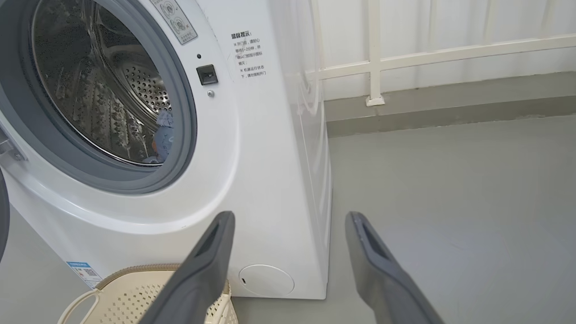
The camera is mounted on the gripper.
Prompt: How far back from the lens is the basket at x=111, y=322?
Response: Maybe 49.4 cm.

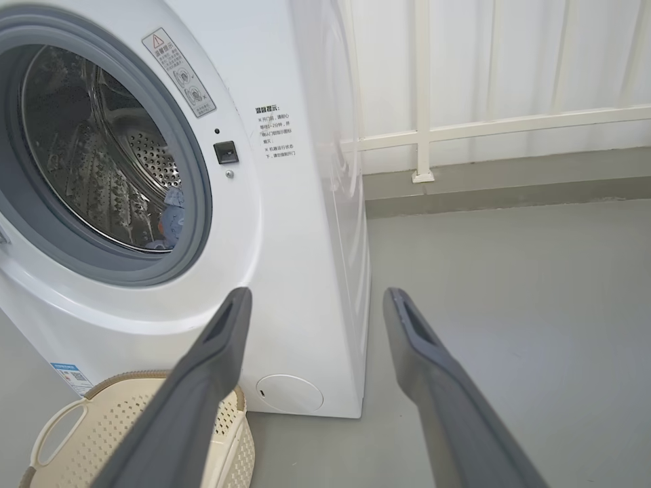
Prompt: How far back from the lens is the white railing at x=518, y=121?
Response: Maybe 101.7 cm.

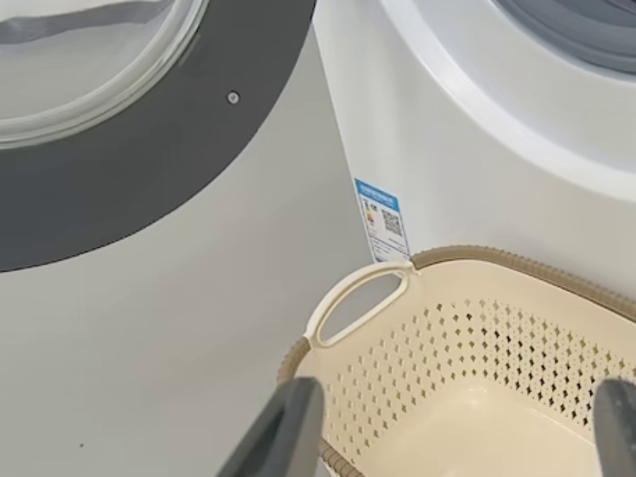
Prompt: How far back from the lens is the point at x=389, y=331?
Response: Maybe 53.7 cm.

